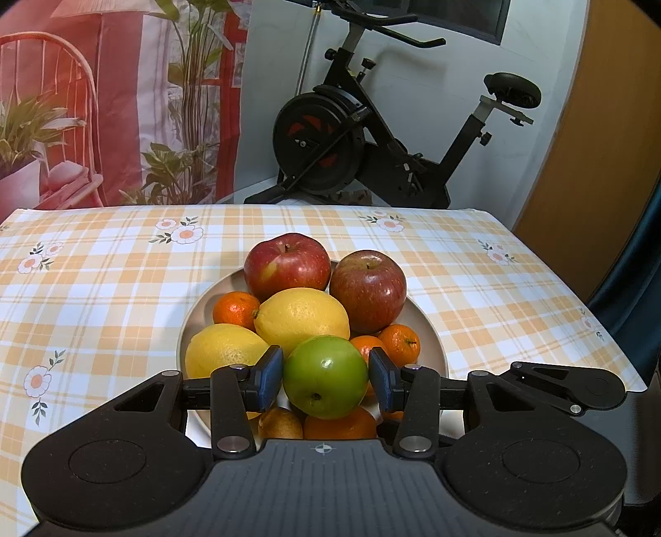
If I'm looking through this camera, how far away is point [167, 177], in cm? ~70.7 centimeters.
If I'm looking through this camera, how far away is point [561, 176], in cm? ~59.0 centimeters.
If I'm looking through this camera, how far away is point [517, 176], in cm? ~111.4 centimeters.
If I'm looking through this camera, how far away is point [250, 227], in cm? ~36.3 centimeters.
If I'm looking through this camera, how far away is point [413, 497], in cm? ~4.3 centimeters.
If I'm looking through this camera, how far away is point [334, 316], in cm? ~20.4 centimeters.
